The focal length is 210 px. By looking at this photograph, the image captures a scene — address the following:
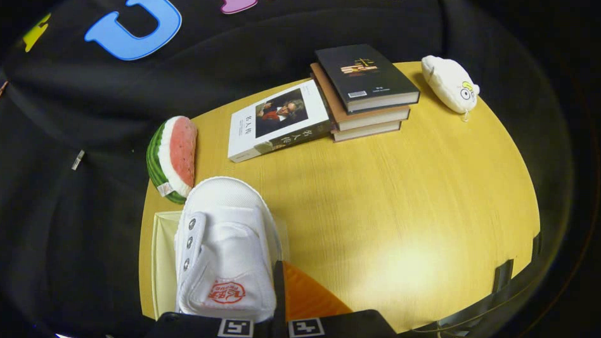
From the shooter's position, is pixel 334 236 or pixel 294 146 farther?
pixel 294 146

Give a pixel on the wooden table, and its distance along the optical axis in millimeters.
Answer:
[418,200], 368 millimeters

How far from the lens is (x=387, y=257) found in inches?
12.97

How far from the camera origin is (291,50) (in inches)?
23.39

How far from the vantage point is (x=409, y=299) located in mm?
272

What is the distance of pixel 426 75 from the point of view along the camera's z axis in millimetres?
445

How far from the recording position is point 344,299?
1.018ft

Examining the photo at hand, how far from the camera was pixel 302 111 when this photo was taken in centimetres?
46.4

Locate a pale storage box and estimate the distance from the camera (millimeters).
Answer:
(163, 260), 272 millimeters

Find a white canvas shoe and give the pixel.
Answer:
(224, 244)

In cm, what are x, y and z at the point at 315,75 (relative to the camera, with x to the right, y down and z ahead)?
(4.9, -29.3, 51.6)

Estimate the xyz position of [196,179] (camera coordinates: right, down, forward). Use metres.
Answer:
(-0.296, 0.030, 0.541)

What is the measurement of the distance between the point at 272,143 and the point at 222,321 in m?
0.434

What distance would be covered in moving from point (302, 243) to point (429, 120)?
45.9 centimetres

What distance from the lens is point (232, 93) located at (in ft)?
2.276

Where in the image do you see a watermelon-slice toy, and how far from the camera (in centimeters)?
(172,158), 47.1 centimeters

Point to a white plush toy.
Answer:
(451, 83)

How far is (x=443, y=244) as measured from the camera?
30.7 centimetres

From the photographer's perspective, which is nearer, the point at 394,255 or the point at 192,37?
the point at 394,255

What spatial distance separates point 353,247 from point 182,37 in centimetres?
80.4

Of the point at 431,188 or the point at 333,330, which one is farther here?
the point at 431,188

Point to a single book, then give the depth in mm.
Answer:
(278, 120), 480 mm

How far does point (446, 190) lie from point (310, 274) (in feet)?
1.124
